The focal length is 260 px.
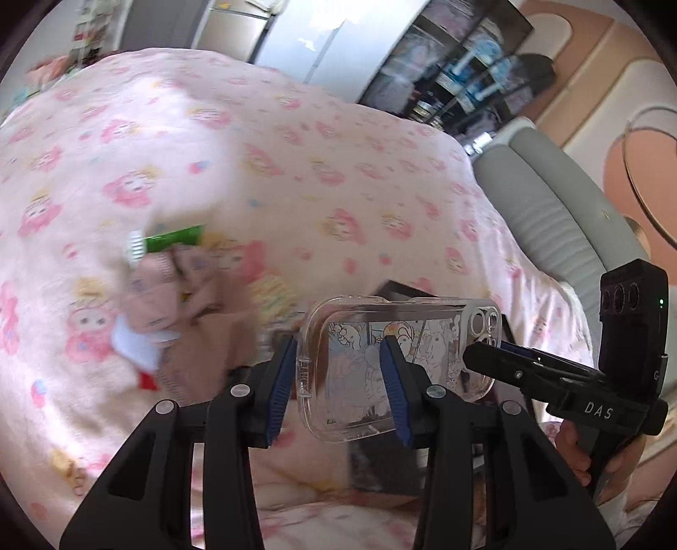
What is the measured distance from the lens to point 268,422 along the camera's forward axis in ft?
0.22

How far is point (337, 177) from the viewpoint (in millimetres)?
542

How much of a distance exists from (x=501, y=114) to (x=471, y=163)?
1.02 m

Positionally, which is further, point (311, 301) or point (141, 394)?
point (311, 301)

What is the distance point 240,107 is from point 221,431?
0.66m

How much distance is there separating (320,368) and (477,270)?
0.62 meters

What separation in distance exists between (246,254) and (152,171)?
210 millimetres

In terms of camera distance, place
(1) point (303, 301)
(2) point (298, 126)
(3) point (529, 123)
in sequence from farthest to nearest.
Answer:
(3) point (529, 123), (2) point (298, 126), (1) point (303, 301)

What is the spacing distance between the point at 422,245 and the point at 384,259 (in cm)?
14.2

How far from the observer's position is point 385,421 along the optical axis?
121 millimetres

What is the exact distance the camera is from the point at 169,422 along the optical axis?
5.5 centimetres

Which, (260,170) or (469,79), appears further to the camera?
(469,79)

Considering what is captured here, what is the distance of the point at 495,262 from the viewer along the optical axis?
2.072ft

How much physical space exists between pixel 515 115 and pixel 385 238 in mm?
1365

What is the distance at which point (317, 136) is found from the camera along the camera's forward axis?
61.9cm

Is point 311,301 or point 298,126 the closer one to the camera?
point 311,301

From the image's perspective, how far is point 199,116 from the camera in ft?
1.20

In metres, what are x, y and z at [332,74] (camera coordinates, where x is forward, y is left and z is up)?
(1.338, 0.024, 1.341)

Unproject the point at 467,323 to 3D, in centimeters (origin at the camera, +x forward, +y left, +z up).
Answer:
(14.3, -8.0, -2.9)

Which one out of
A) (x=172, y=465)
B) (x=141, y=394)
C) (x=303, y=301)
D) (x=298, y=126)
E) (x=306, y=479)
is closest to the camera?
(x=172, y=465)

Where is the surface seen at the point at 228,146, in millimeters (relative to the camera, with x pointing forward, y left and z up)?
(371, 180, 219)

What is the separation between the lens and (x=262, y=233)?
1.134 ft

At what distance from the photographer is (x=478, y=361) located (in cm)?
12.5
